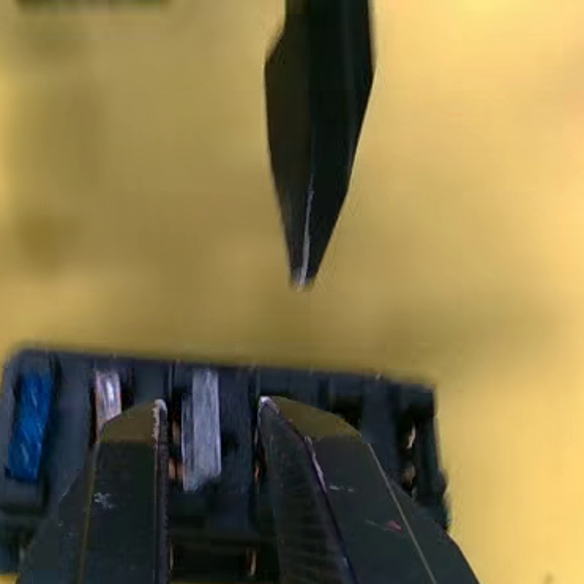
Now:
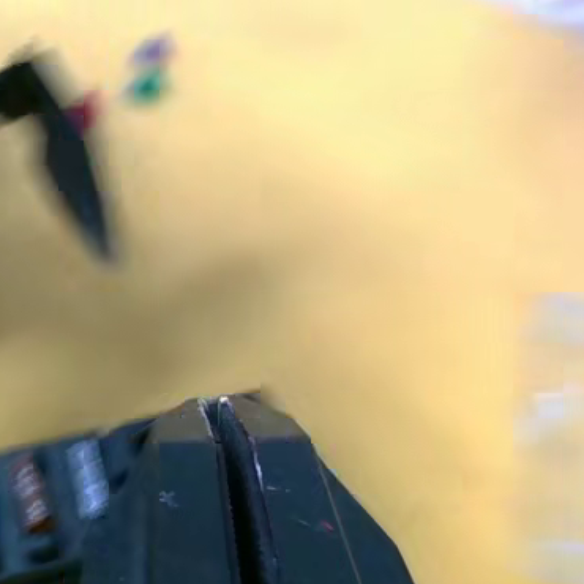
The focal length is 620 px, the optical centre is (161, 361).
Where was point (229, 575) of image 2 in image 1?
on the gripper
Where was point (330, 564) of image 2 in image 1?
on the gripper
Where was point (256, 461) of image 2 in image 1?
on the gripper
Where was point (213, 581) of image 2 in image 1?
on the gripper
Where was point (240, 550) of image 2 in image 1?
on the gripper
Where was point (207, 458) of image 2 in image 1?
on the gripper
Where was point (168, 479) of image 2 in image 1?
on the gripper
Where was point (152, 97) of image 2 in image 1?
out of view
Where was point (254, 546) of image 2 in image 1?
on the gripper
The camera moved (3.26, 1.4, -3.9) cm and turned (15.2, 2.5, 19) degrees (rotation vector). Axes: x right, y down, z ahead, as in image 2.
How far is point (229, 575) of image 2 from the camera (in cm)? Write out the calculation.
Same point in image 1: it moves with the camera, so can't triangulate
Depth ~ 6.0 cm
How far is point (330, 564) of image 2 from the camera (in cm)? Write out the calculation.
Same point in image 1: it moves with the camera, so can't triangulate
Depth ~ 6.2 cm
